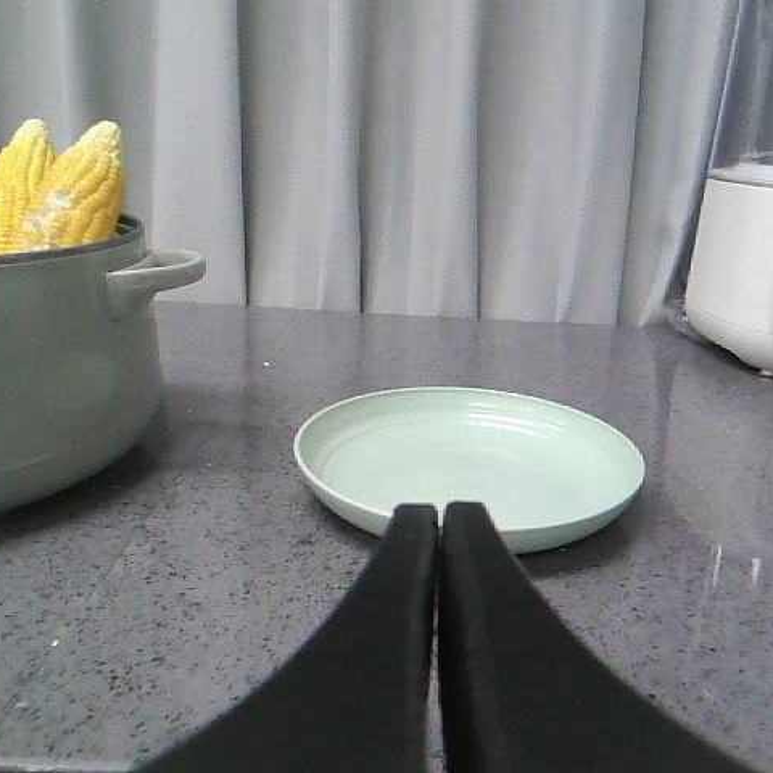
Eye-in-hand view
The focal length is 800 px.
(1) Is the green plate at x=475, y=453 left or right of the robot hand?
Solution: right
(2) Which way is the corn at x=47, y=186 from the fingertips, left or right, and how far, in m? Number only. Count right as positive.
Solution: -0.218
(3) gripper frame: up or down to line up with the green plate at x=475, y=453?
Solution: down
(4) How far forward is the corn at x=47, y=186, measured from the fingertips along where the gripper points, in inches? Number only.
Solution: 13.8
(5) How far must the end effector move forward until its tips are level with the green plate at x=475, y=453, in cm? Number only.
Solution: 34.1
